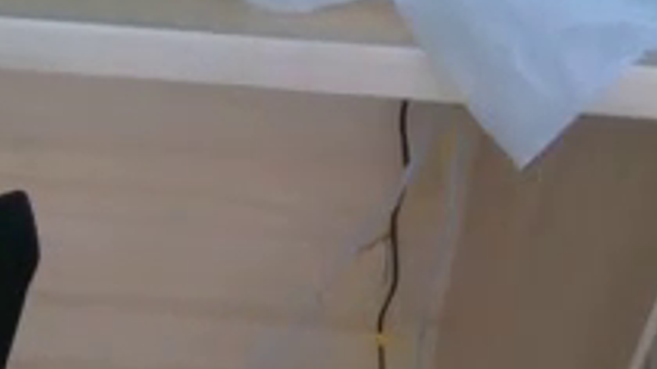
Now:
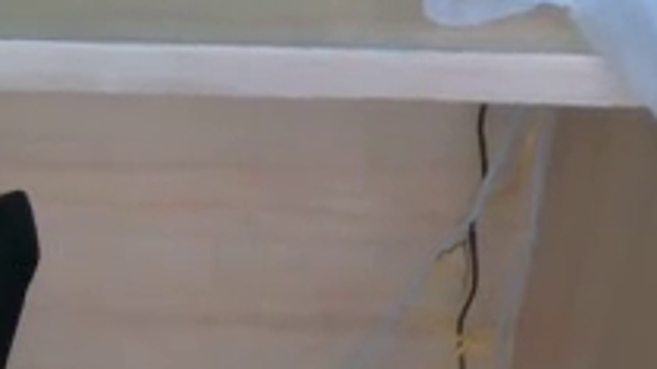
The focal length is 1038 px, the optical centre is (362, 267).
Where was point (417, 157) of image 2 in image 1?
[338, 150]
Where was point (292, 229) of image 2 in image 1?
[212, 216]
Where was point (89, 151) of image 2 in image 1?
[6, 127]
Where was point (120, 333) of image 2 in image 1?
[38, 313]
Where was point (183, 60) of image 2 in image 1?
out of view
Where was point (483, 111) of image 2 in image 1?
[403, 105]
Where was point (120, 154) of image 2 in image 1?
[38, 132]
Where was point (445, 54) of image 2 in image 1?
[268, 40]
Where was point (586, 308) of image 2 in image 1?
[490, 308]
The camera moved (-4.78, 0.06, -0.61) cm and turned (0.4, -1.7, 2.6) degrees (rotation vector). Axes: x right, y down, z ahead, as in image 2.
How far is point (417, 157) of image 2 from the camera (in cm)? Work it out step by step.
Same point in image 1: (338, 150)
Lens distortion: small
With the camera's turn undone = (338, 150) rotated by (-0.4, 1.7, -2.6) degrees = (364, 158)
Disparity in x = 364 - 417 = -53 px
Pixels from centre = 364 - 362 = 2 px
Depth = (focal length * move right - pixels from centre * move ahead) / disparity = (1038 * (-4.78) - 2 * (-0.61)) / (-53) = (-4961.64 - (-1.22)) / (-53) = -4960.42 / (-53) = 93.6 cm
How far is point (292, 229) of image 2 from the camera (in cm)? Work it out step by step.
Same point in image 1: (212, 216)
Lens distortion: small
With the camera's turn undone = (212, 216) rotated by (-0.4, 1.7, -2.6) degrees = (241, 230)
Disparity in x = 241 - 292 = -51 px
Pixels from centre = 241 - 362 = -121 px
Depth = (focal length * move right - pixels from centre * move ahead) / disparity = (1038 * (-4.78) - (-121) * (-0.61)) / (-51) = (-4961.64 - 73.81) / (-51) = -5035.45 / (-51) = 98.7 cm
